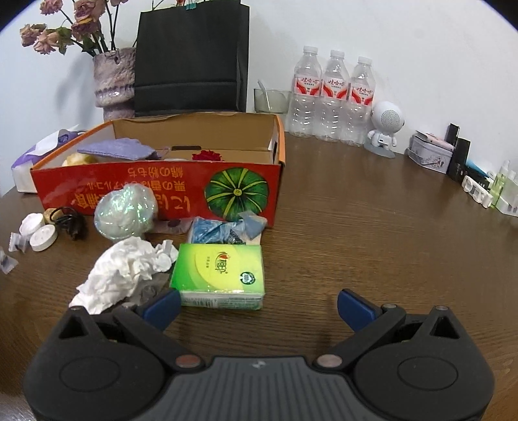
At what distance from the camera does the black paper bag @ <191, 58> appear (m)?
The black paper bag @ <191, 58> lies at roughly 0.395 metres from the camera.
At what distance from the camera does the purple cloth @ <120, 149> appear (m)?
The purple cloth @ <120, 149> lies at roughly 0.269 metres from the camera.
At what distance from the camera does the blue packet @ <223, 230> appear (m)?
The blue packet @ <223, 230> lies at roughly 0.208 metres from the camera.
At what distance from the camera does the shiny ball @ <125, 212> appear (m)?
The shiny ball @ <125, 212> lies at roughly 0.177 metres from the camera.
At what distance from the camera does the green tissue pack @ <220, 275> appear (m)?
The green tissue pack @ <220, 275> lies at roughly 0.169 metres from the camera.
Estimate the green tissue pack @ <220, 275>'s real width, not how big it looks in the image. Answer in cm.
The estimated width of the green tissue pack @ <220, 275> is 6.8 centimetres.
